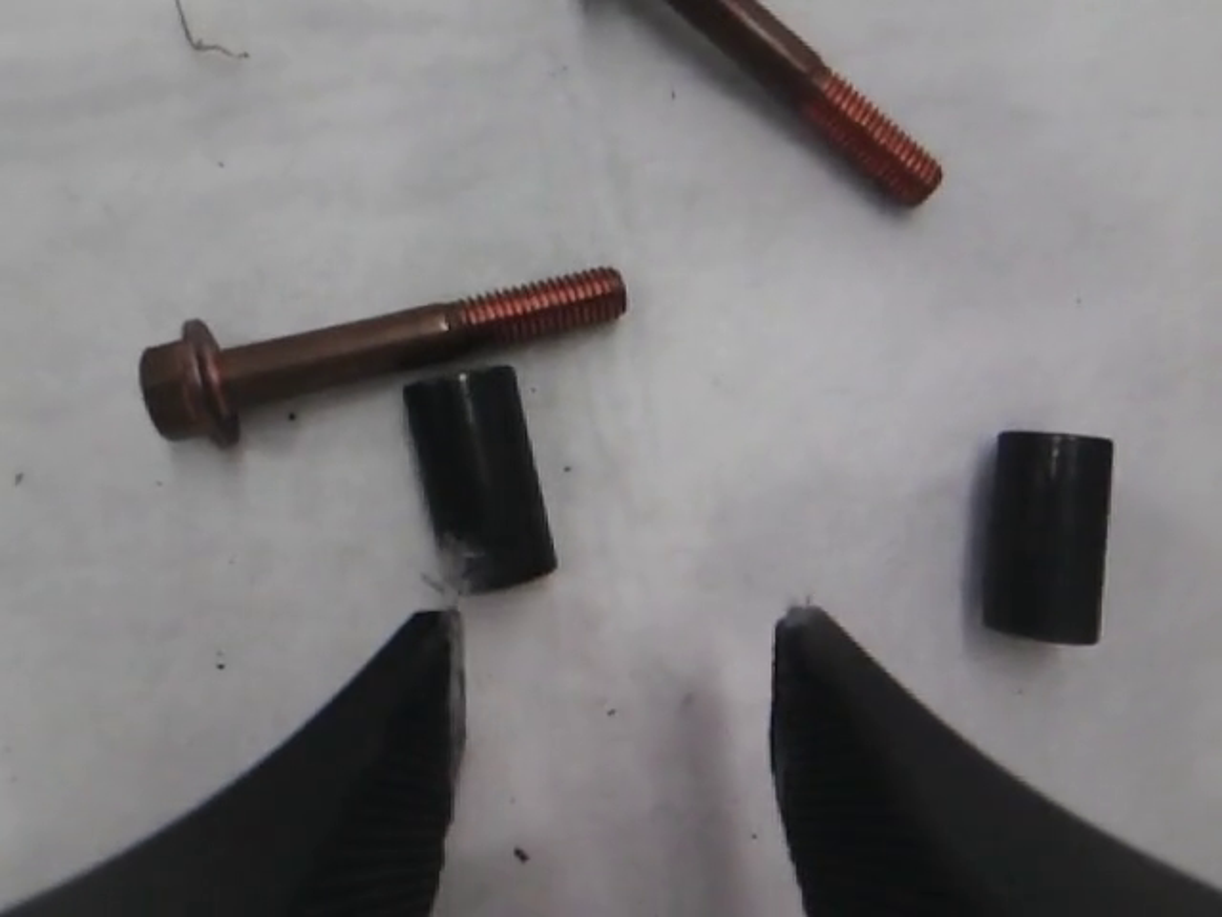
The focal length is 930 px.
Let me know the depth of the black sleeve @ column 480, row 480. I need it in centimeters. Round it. 14
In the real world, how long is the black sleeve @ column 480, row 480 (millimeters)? 34
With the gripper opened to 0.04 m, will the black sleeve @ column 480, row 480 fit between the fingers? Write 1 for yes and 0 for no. 1
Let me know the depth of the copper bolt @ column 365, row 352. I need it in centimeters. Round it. 15
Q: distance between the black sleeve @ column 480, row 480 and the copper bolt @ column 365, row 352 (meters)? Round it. 0.03
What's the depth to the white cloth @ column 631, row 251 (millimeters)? 164
